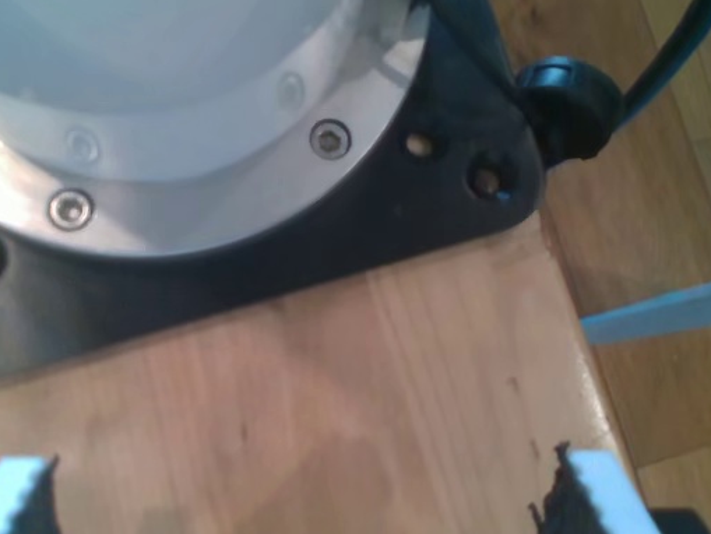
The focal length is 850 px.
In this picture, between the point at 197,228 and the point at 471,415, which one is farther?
the point at 471,415

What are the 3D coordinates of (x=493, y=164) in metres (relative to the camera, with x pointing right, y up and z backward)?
(0.031, 0.023, -0.194)

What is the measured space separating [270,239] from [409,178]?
37mm

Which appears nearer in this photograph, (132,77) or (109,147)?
(132,77)

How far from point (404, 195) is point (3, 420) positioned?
0.321 feet

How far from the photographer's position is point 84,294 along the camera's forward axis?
0.577 feet

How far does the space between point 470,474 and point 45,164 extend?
0.11 meters

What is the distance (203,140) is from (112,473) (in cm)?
8.9

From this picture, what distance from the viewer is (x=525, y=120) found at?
0.640 ft

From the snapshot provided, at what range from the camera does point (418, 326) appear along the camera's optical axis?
190mm

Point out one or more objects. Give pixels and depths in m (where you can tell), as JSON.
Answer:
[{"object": "black mounting plate", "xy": [335, 228], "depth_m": 0.175}, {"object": "black cable clamp", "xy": [567, 105]}]

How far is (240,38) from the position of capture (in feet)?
0.30

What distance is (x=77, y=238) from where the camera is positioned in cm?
16.3

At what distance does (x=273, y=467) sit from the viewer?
0.18 metres

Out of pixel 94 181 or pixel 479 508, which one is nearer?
pixel 94 181

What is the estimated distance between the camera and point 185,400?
0.18m

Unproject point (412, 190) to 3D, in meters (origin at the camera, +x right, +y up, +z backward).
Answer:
(0.013, 0.017, -0.190)

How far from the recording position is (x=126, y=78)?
0.307 ft
